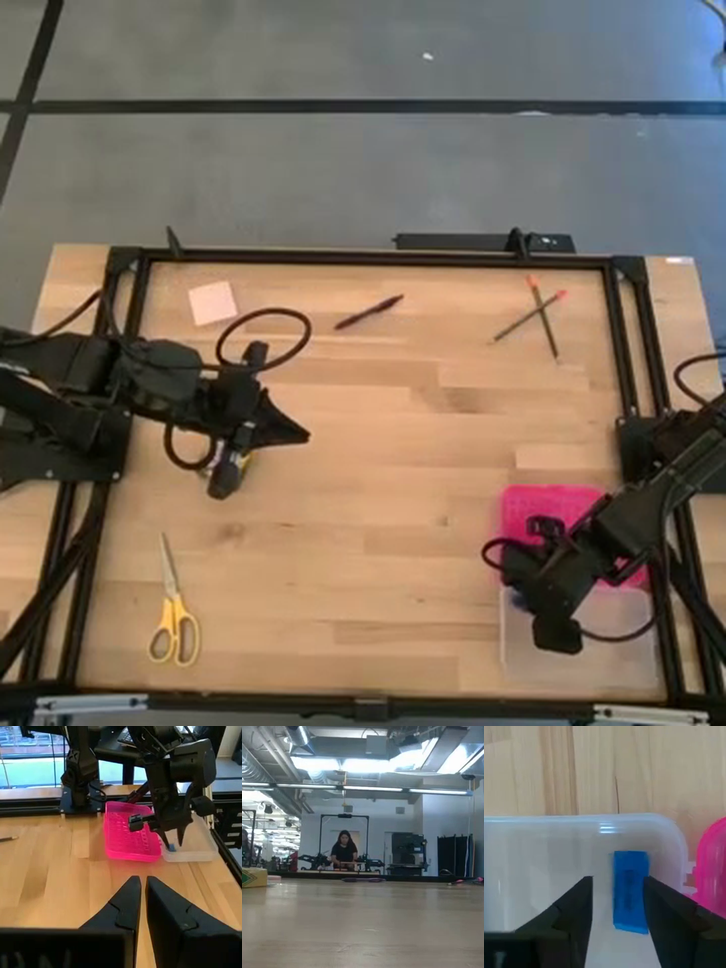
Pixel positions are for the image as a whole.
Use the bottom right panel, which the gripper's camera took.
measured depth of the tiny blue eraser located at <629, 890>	4.6 inches
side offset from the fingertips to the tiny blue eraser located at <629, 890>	right by 0.2 inches
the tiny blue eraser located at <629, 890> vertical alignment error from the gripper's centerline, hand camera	down by 0.3 inches
